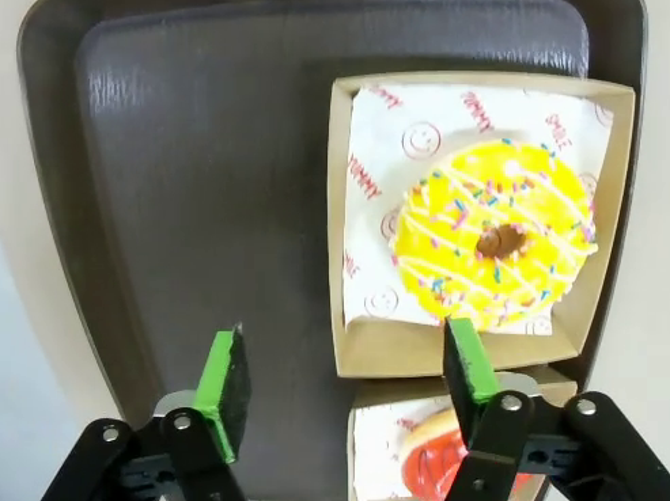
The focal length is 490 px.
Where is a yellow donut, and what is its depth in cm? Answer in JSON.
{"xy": [494, 234], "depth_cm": 21.8}
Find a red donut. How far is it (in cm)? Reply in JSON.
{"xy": [426, 460], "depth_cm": 26.8}
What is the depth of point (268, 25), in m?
0.21
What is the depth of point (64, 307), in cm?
26.5
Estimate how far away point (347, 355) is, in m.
0.24
